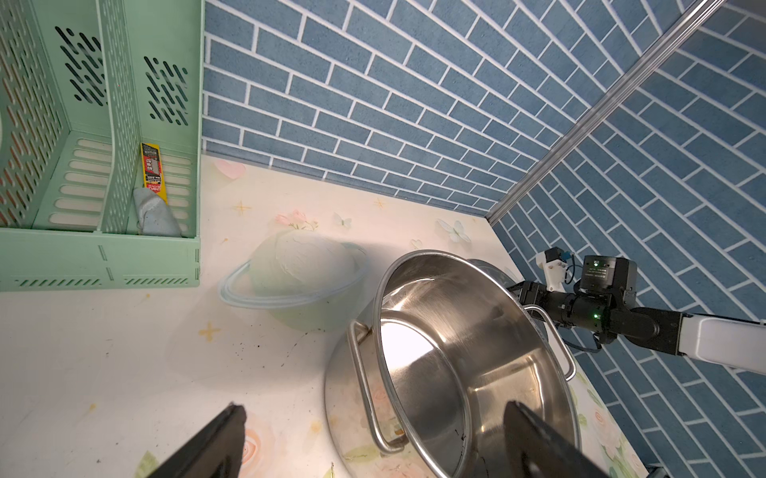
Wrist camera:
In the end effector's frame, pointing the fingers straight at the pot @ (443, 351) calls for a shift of 11.6 cm right and 25.1 cm down.
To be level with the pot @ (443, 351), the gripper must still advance 27.4 cm.
